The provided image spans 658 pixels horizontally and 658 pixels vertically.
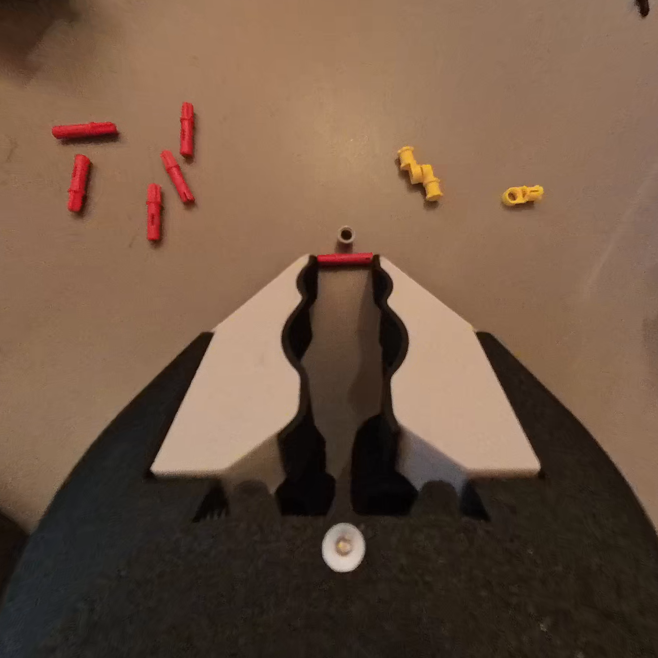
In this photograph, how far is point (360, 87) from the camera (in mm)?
158

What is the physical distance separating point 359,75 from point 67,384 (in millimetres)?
180

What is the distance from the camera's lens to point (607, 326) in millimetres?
156

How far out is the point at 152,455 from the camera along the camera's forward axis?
0.070 metres

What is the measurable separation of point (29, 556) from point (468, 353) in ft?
0.283

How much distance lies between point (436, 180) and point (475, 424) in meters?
0.117

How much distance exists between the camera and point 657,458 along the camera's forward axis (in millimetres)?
154

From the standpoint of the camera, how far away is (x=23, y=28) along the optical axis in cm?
15.3

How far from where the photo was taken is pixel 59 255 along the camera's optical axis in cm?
14.9

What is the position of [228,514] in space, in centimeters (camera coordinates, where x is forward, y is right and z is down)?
(6.8, -1.7, 3.2)

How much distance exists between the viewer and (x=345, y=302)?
6.01 inches

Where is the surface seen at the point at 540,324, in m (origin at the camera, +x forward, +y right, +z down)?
(0.155, 0.095, -0.003)

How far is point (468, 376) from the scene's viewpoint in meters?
0.081

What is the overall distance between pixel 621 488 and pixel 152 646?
0.071 metres

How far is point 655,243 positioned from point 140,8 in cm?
26.2

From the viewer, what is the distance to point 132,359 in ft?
0.486

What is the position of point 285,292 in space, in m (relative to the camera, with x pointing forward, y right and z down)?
(0.110, -0.013, -0.012)

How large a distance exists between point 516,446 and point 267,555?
46 millimetres
